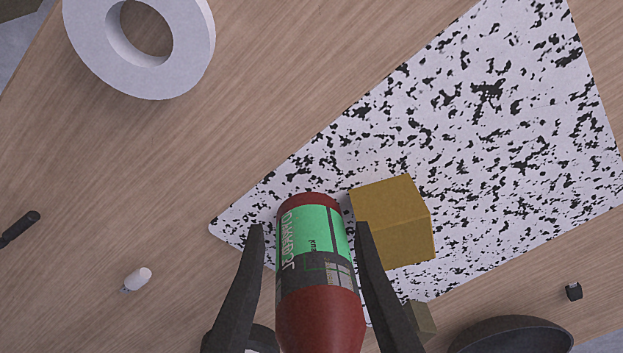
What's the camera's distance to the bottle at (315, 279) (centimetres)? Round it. 19 cm
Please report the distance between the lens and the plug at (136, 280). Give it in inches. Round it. 11 in
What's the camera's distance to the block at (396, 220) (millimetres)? 218 mm
